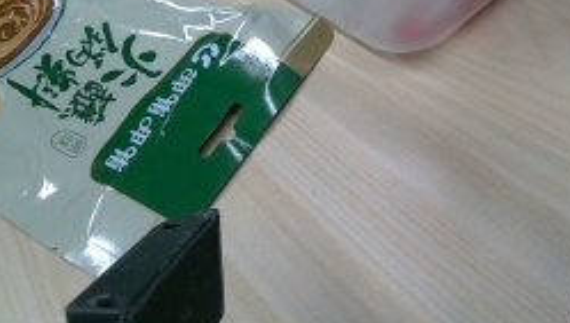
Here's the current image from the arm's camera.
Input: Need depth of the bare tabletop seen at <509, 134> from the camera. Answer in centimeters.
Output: Approximately 15.9 centimeters.
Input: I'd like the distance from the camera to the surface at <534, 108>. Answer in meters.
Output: Approximately 0.162 meters.
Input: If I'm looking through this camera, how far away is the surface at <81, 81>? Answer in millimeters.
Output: Approximately 219 millimeters.
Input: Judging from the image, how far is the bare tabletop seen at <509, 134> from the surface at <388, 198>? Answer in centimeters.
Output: Approximately 4.7 centimeters.
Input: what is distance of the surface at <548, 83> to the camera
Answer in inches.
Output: Approximately 6.5 inches.
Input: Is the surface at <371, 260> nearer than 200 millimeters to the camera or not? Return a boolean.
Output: True
